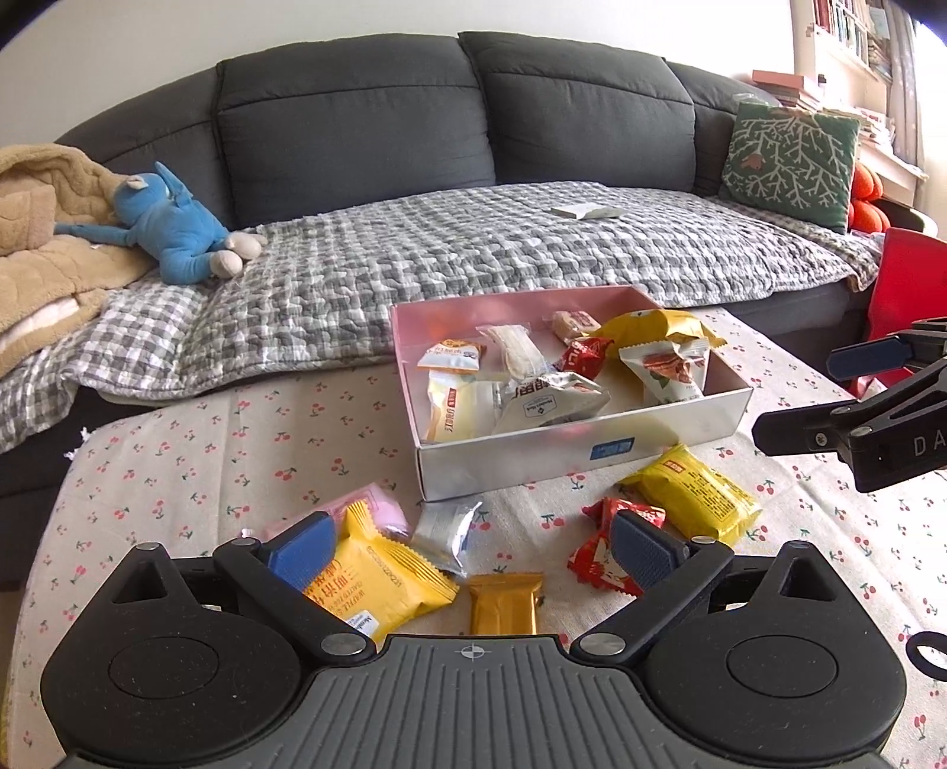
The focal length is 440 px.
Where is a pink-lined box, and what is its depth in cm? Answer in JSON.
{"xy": [582, 452], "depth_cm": 27.7}
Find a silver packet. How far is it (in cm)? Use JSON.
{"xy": [445, 532], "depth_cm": 24.3}
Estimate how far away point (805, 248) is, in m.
0.587
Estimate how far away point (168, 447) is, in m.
0.327
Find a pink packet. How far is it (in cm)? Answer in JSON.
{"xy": [389, 511], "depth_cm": 24.8}
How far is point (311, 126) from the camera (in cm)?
70.2
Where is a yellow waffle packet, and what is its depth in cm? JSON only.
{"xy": [379, 584], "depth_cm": 19.6}
